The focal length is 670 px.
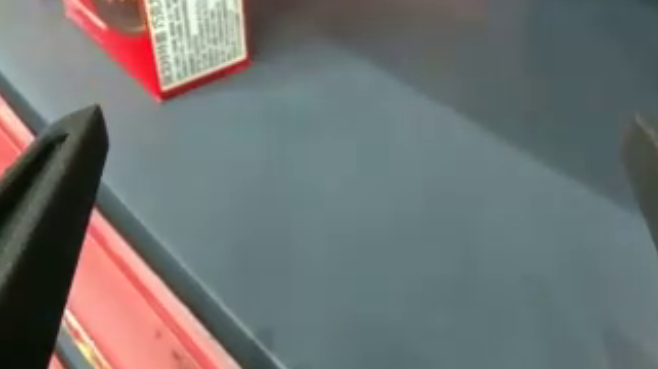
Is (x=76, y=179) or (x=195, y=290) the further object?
(x=195, y=290)

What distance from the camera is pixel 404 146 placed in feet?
0.88

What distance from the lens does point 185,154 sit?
266mm

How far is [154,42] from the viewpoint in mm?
273

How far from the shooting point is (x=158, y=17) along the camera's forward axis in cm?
26.9

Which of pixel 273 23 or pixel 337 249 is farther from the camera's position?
pixel 273 23

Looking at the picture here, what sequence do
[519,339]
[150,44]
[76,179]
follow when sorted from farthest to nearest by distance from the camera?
[150,44]
[519,339]
[76,179]

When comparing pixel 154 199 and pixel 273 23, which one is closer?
pixel 154 199

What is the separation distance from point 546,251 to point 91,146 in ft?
0.53

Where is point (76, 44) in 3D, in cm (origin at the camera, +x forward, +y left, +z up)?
(32.9, 12.5, 7.0)

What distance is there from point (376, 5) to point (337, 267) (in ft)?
0.60

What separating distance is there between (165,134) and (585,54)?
0.20 m

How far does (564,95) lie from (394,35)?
8.8cm

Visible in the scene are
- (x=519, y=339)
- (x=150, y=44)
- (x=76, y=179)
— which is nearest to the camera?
(x=76, y=179)

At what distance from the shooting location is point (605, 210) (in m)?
0.24

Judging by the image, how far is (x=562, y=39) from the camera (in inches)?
13.01

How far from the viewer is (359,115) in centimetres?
28.4

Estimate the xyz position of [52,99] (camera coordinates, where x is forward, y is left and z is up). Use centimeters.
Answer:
(29.6, 12.4, 3.8)

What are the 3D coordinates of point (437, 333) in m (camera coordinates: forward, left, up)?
(0.205, -0.033, -0.045)

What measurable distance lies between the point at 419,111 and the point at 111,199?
0.13 m

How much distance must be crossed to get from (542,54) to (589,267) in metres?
0.13

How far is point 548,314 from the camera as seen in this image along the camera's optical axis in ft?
0.69

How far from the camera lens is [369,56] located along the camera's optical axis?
31.8 cm
